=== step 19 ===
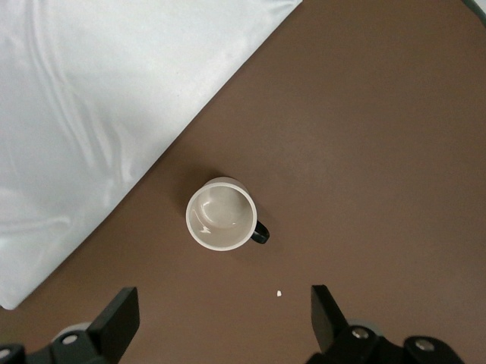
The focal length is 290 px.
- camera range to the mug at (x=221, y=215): 0.481 m
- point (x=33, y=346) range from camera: 0.508 m
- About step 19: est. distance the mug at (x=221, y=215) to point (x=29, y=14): 0.409 m
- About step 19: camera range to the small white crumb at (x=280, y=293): 0.506 m
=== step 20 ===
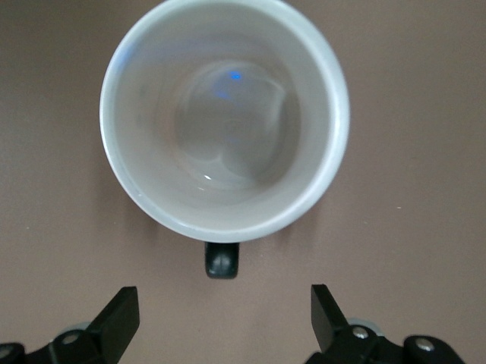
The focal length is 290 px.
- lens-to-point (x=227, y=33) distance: 0.142 m
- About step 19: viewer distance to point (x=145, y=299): 0.502 m
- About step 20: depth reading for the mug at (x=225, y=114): 0.197 m
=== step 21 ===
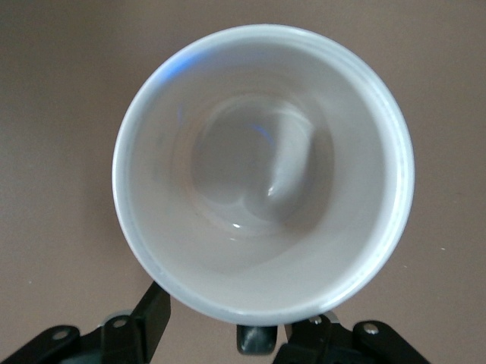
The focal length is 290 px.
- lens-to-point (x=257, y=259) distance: 0.137 m
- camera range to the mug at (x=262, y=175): 0.178 m
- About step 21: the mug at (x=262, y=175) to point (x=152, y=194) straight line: 0.080 m
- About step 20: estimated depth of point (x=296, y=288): 0.219 m
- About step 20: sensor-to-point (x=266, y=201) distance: 0.139 m
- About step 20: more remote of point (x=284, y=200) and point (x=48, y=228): Point (x=48, y=228)
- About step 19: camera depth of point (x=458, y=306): 0.518 m
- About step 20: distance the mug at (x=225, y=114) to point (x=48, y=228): 0.151 m
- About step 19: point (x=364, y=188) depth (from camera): 0.481 m
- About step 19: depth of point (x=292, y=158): 0.470 m
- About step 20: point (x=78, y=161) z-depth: 0.201 m
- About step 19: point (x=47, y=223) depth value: 0.473 m
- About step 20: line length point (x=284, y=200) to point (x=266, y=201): 0.012 m
